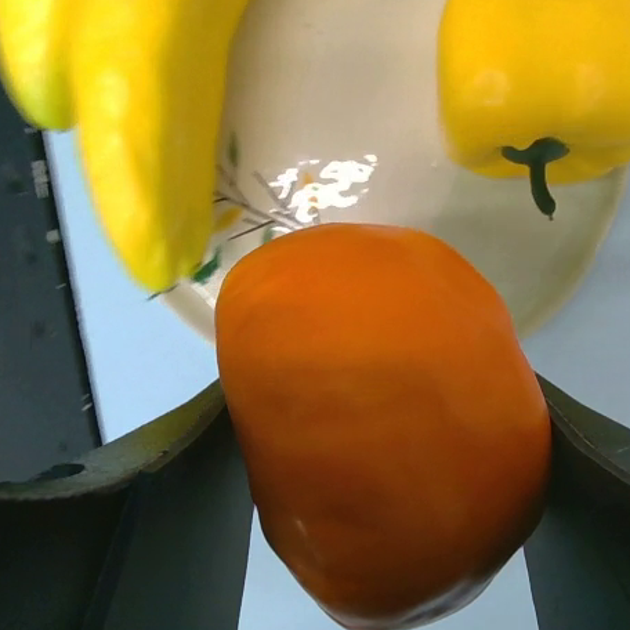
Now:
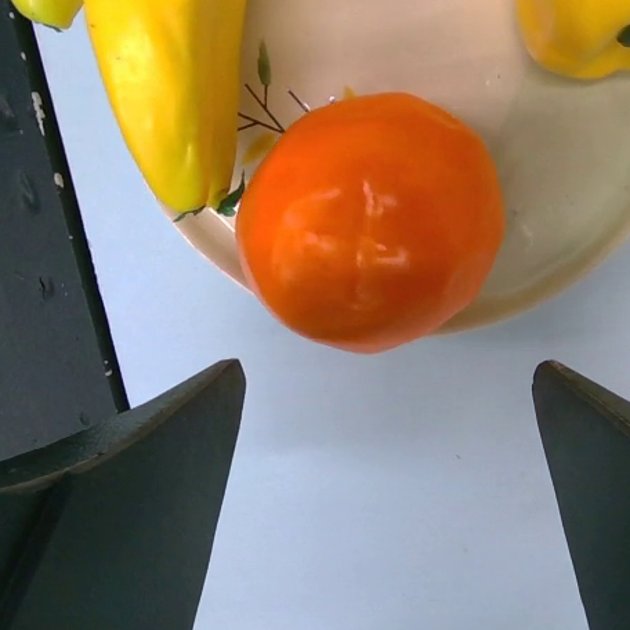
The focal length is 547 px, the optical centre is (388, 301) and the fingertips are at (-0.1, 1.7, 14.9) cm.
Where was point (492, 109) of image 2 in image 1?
[431, 196]
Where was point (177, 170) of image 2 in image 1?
[149, 260]
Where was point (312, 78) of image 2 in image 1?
[276, 161]
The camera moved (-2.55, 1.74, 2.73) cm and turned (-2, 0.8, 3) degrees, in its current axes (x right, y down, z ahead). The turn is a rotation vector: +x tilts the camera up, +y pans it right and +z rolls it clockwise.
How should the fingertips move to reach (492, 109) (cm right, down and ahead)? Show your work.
In image 1: (431, 196)
Lens distortion: small
Without the rotation = (431, 196) rotated by (2, -0.8, -3) degrees = (418, 174)
Parallax in x = 418 - 492 = -74 px
Pixels from centre = 418 - 388 = 30 px
Depth = (focal length * move right - pixels from centre * move ahead) / parallax = (547 * (-2.55) - 30 * 2.73) / (-74) = (-1394.85 - 81.9) / (-74) = -1476.75 / (-74) = 20.0 cm
Right of the camera = (x - centre x) * depth / focal length = (492 - 388) * 20.0 / 547 = 3.8 cm
Down from the camera = (y - centre y) * depth / focal length = (109 - 301) * 20.0 / 547 = -7.0 cm
From the fingertips = (right, down, depth) - fingertips = (3.8, -7.0, 20.0) - (-0.1, 1.7, 14.9) = (3.9, -8.7, 5.1) cm
Would the fingertips close on that exact spot? no
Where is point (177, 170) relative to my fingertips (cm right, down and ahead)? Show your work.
In image 1: (149, 260)
Lens distortion: small
Without the rotation = (149, 260) rotated by (2, -0.8, -3) degrees = (137, 253)
Parallax in y = 253 - 170 = 83 px
Pixels from centre = 253 - 301 = -48 px
Depth = (focal length * move down - pixels from centre * move ahead) / parallax = (547 * 1.74 - (-48) * 2.73) / 83 = (951.78 - (-131.04)) / 83 = 1082.82 / 83 = 13.0 cm
Right of the camera = (x - centre x) * depth / focal length = (177 - 388) * 13.0 / 547 = -5.0 cm
Down from the camera = (y - centre y) * depth / focal length = (170 - 301) * 13.0 / 547 = -3.1 cm
From the fingertips = (right, down, depth) - fingertips = (-5.0, -3.1, 13.0) - (-0.1, 1.7, 14.9) = (-4.9, -4.8, -1.9) cm
Would the fingertips close on that exact spot? no
